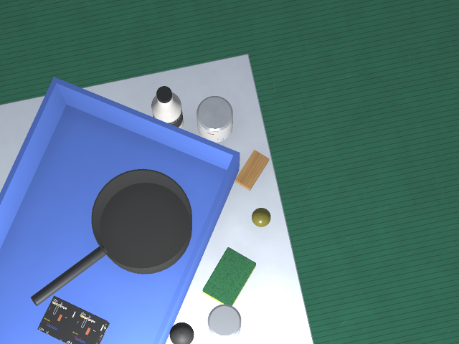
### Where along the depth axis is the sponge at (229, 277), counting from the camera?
roughly 8.7 ft

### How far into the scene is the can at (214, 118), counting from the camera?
roughly 8.6 ft

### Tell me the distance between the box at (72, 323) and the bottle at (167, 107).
roughly 1.5 ft

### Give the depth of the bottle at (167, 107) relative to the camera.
roughly 8.4 ft

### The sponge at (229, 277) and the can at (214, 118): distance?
roughly 1.1 ft

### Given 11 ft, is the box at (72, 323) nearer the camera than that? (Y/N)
Y

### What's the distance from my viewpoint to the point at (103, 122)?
roughly 9.0 ft

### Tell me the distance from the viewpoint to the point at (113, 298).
roughly 8.7 ft

